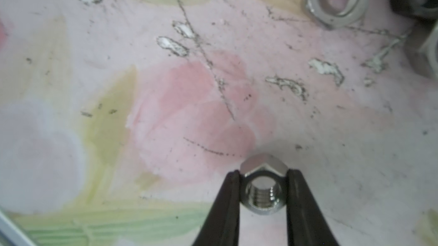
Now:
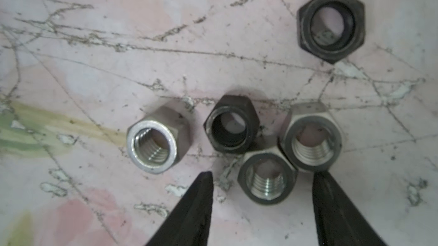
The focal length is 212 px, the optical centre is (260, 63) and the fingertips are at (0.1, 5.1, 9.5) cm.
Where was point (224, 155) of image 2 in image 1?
[387, 32]
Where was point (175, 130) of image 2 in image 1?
out of view
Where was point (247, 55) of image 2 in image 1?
out of view
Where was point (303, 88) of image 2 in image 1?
out of view
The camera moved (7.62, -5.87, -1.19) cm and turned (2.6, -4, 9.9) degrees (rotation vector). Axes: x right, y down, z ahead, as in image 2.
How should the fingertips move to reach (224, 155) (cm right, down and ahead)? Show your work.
Match in image 1: (387, 32)
Lens distortion: small
With the camera's turn undone = (387, 32) rotated by (-2.6, 4, -9.9) degrees = (400, 17)
Shift in x = 400 - 224 = 176 px
Pixels from centre = 400 - 260 = 140 px
Depth = (focal length · move right - pixels from centre · move ahead) / shift = (212 · 7.62 - 140 · (-1.19)) / 176 = (1615.44 - (-166.6)) / 176 = 1782.04 / 176 = 10.1 cm
Right of the camera ≈ -1.8 cm
Down from the camera ≈ 4.1 cm
Offset = (right, down, depth) - fingertips = (-1.8, 4.1, 10.1) - (0.1, 5.1, 9.5) = (-1.9, -1.0, 0.6) cm
Would closing now pinch that exact spot? maybe
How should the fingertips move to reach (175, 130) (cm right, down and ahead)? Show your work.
Match in image 1: out of view, so can't triangulate
Depth ≈ 9.0 cm
Right of the camera ≈ -3.6 cm
Down from the camera ≈ 2.6 cm
Offset = (right, down, depth) - fingertips = (-3.6, 2.6, 9.0) - (0.1, 5.1, 9.5) = (-3.7, -2.5, -0.5) cm
Would closing now pinch that exact spot? no
